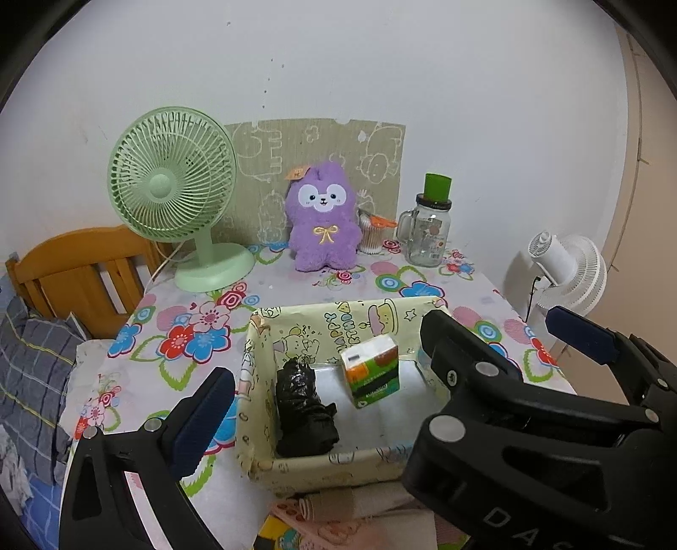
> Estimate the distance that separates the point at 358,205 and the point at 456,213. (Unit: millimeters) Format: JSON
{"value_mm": 271}
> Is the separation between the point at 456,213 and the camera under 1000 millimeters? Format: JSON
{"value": true}
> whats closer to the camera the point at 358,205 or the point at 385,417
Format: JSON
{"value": "point at 385,417"}
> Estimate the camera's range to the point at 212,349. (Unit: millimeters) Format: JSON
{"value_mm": 325}
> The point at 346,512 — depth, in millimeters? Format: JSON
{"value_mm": 146}
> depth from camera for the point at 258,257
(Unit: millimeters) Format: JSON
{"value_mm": 543}
